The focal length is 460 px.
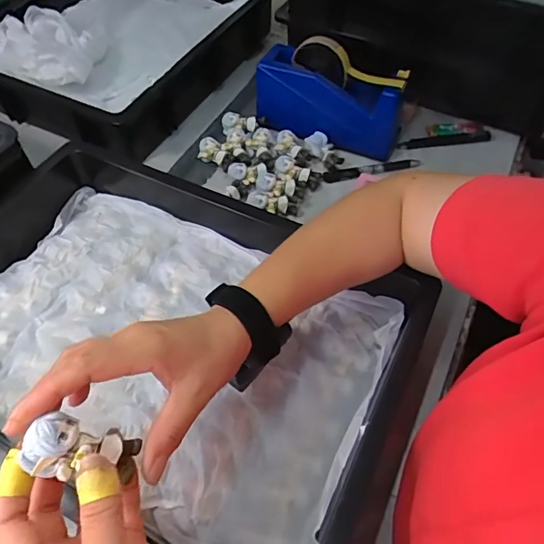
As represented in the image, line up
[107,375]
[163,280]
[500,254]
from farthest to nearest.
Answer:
[163,280]
[500,254]
[107,375]

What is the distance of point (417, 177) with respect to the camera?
14.50 inches

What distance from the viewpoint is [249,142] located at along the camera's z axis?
0.599m

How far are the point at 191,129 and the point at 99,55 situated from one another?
0.191 metres

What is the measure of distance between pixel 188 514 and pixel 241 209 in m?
0.280

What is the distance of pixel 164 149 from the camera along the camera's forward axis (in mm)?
636

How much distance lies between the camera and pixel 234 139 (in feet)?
1.975

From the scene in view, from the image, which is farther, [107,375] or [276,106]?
[276,106]

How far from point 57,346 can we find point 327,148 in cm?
38.8

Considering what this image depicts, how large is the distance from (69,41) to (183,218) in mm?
378

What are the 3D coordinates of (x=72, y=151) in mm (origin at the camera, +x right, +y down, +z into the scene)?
(-226, -136, 517)

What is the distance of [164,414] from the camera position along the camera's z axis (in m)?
0.281

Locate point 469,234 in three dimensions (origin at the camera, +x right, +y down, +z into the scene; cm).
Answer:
(14.3, -2.7, 33.2)

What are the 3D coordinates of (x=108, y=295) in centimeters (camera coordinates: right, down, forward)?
(-17.3, 2.5, 48.4)

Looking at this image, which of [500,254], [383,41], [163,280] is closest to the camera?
[500,254]

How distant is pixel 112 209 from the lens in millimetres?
542

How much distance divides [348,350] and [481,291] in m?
0.145

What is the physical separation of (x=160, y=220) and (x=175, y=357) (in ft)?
0.889

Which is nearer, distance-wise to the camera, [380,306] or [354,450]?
[354,450]

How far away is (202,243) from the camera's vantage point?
1.678ft

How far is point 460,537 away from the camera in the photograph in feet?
0.863

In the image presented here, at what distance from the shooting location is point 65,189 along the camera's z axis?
21.91 inches

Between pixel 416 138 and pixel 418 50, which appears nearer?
pixel 418 50
